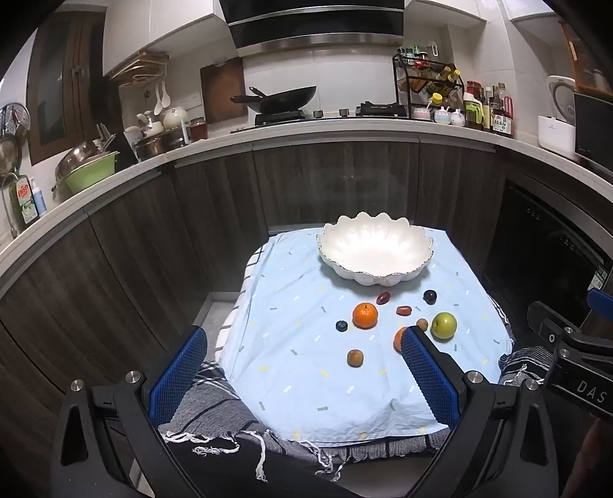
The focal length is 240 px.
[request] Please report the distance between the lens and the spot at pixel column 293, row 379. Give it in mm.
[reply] 341 millimeters or so.
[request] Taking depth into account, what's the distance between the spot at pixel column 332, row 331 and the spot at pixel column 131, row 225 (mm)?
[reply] My estimate is 711 millimeters.
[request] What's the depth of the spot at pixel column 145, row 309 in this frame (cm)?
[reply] Depth: 69.0 centimeters.
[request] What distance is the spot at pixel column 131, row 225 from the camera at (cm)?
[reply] 63.1 centimeters or so.
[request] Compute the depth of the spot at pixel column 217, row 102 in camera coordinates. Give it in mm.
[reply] That's 1084 millimeters.
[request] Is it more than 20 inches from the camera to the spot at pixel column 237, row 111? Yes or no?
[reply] yes
